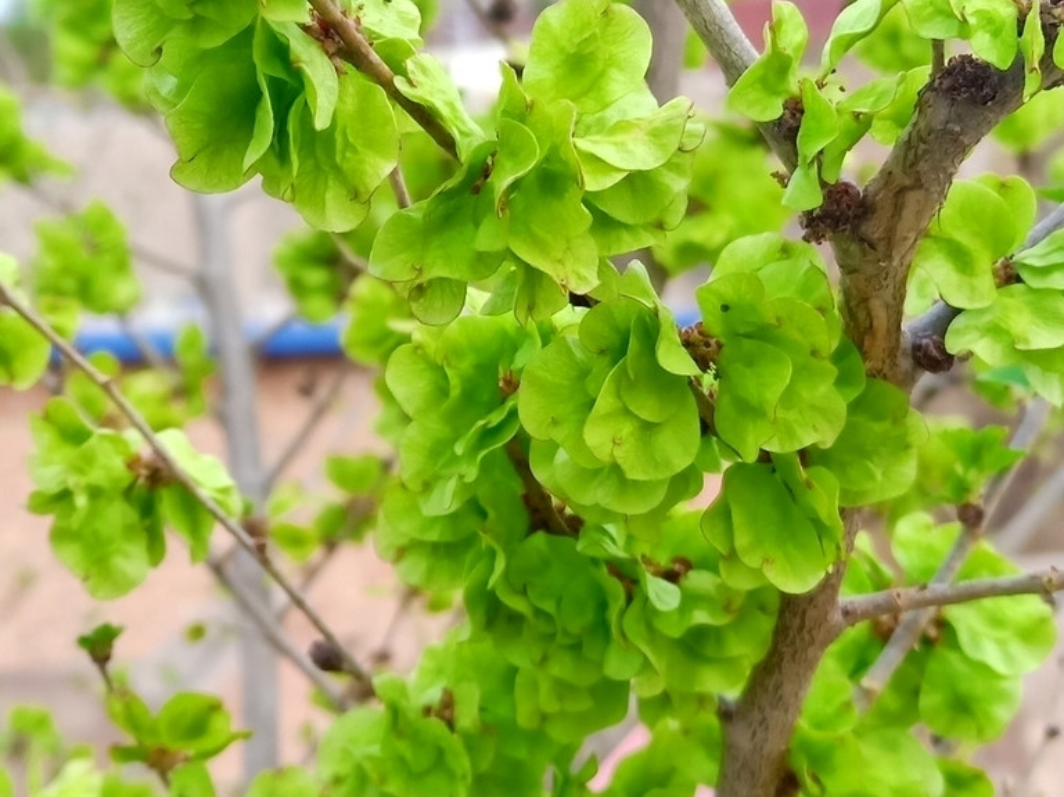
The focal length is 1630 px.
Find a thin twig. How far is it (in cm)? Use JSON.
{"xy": [949, 563], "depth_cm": 26.5}
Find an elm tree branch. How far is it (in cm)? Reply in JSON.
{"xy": [917, 200], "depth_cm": 21.0}
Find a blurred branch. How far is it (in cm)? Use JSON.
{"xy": [241, 473], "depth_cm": 46.0}
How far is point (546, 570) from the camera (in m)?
0.234
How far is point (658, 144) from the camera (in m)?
0.203
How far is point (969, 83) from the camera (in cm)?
20.4
